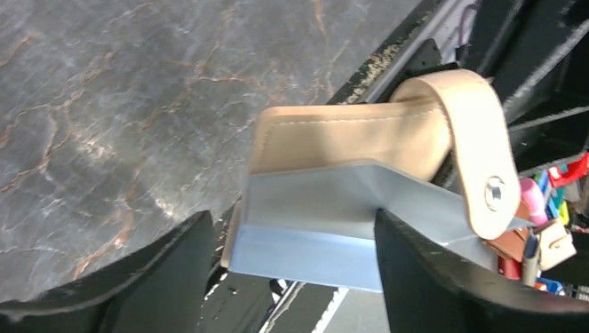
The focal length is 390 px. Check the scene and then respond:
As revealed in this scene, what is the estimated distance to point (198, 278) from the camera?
0.408 ft

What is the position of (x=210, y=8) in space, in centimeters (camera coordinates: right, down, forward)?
(-6.8, -12.7, 31.1)

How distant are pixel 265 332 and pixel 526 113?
0.877ft

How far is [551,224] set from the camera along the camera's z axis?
2.312ft

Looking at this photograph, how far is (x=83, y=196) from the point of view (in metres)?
0.24

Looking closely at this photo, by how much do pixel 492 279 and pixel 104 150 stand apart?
0.24m

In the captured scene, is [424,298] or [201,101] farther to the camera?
[201,101]

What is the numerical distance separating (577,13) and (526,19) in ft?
0.05

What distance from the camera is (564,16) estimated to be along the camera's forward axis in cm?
12.7

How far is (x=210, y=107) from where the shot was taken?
1.007ft

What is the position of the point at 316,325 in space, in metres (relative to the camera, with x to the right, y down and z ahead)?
(0.021, 0.153, 0.367)

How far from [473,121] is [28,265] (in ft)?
0.81

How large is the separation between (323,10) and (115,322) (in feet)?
1.26

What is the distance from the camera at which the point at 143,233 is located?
26.9 centimetres

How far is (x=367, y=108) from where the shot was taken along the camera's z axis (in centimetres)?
10.5

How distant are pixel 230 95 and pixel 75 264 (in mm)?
167

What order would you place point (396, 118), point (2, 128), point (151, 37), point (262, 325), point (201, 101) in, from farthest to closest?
1. point (262, 325)
2. point (201, 101)
3. point (151, 37)
4. point (2, 128)
5. point (396, 118)

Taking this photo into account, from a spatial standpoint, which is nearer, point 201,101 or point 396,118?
point 396,118

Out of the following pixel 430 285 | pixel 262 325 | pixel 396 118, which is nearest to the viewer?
pixel 430 285

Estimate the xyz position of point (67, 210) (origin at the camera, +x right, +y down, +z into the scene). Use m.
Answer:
(-0.141, 0.027, 0.239)

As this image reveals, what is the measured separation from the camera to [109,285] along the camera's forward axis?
0.260 feet

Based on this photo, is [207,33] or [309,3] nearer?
[207,33]

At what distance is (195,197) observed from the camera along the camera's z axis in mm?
296
